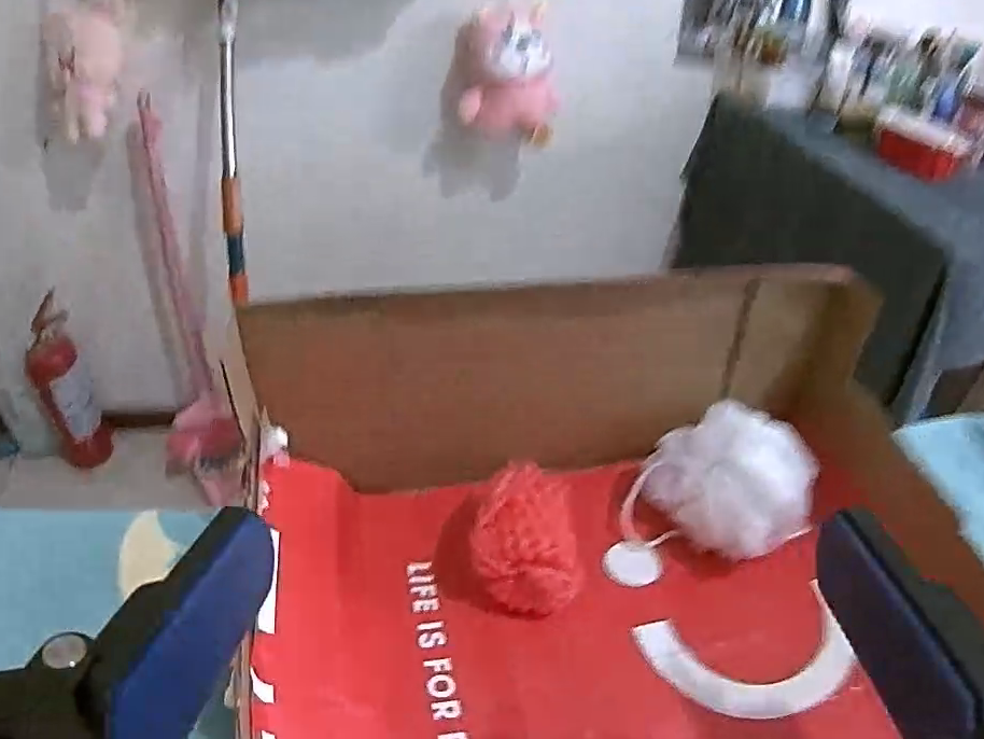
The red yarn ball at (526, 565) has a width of 53 millimetres.
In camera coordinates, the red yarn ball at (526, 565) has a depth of 306 millimetres.
